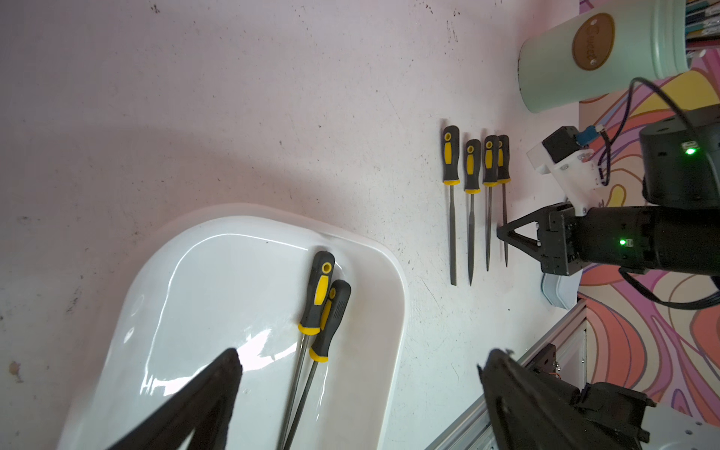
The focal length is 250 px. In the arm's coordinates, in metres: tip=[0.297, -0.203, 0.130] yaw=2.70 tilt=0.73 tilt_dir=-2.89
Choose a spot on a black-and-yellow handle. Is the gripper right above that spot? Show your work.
Black-and-yellow handle: pixel (338, 296)
Going straight down, the gripper lands at: (275, 288)
Error right in the picture ≈ 0.045 m
Error up in the picture ≈ -0.008 m
Picture right, in the arm's axes = (cos(yaw), sin(yaw)) = (cos(2.70), sin(2.70)) = (-0.904, 0.427)
Picture up, in the arm's axes = (-sin(yaw), cos(yaw)) = (-0.427, -0.904)
Move = error right · picture right + error up · picture up = 0.045 · (-0.904, 0.427) + (-0.008) · (-0.427, -0.904) = (-0.037, 0.026) m
Goal = tip + move = (0.297, -0.203) + (-0.037, 0.026) = (0.260, -0.177) m
Distance to move = √((-0.037)² + 0.026²) = 0.045 m
Lined up (within 0.02 m)? 0.045 ≥ 0.02, so no
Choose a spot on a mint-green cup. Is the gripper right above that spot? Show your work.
Mint-green cup: pixel (623, 41)
Going straight down, the gripper lands at: (275, 288)
Error right in the picture ≈ 0.363 m
Error up in the picture ≈ 0.237 m
Picture right, in the arm's axes = (cos(yaw), sin(yaw)) = (cos(2.70), sin(2.70)) = (-0.904, 0.427)
Picture up, in the arm's axes = (-sin(yaw), cos(yaw)) = (-0.427, -0.904)
Move = error right · picture right + error up · picture up = 0.363 · (-0.904, 0.427) + 0.237 · (-0.427, -0.904) = (-0.429, -0.059) m
Goal = tip + move = (0.297, -0.203) + (-0.429, -0.059) = (-0.132, -0.262) m
Distance to move = √((-0.429)² + (-0.059)²) = 0.433 m
Lined up (within 0.02 m)? 0.433 ≥ 0.02, so no
